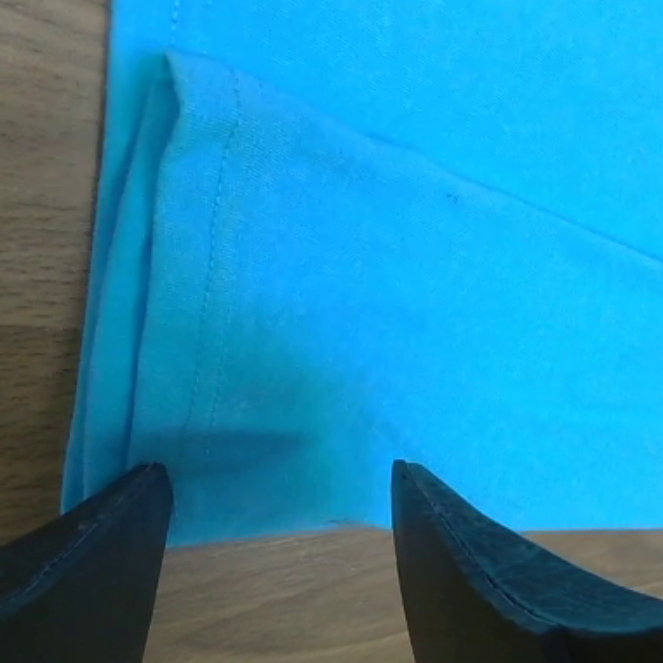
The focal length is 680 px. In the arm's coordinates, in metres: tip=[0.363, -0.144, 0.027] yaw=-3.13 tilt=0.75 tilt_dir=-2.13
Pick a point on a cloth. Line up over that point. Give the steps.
Cloth: pixel (564, 291)
Spot straight below the gripper: (255, 457)
Offset right in the image ≈ 0.095 m
Offset up in the image ≈ 0.033 m
Image right, in the arm's axes = (cos(yaw), sin(yaw)) = (cos(-3.13), sin(-3.13)) = (-1.000, -0.012)
Image up, in the arm's axes = (-sin(yaw), cos(yaw)) = (0.012, -1.000)
Move = offset right * image right + offset up * image up = 0.095 * (-1.000, -0.012) + 0.033 * (0.012, -1.000) = (-0.095, -0.034) m
Target = tip + move = (0.363, -0.144) + (-0.095, -0.034) = (0.268, -0.178) m
Length of the move = sqrt((-0.095)^2 + (-0.034)^2) = 0.101 m
Already lined up (within 0.02 m)? 0.101 >= 0.02, so no
